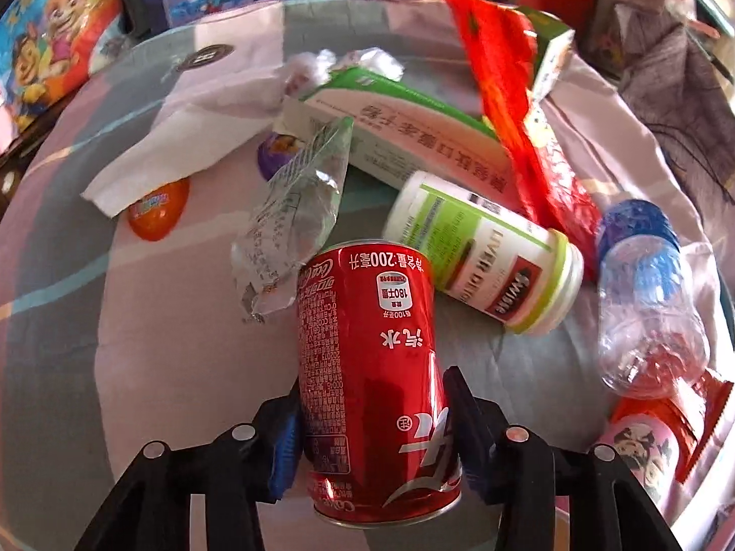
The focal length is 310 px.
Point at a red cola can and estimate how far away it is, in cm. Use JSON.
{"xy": [372, 374], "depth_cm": 9.0}
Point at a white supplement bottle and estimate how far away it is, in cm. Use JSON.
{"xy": [484, 258], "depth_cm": 12.3}
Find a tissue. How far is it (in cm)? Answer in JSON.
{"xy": [195, 121], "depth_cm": 20.8}
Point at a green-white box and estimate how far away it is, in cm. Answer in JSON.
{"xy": [408, 131], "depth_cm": 14.9}
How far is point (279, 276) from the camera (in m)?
0.11
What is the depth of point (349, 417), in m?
0.09
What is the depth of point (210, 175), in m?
0.18
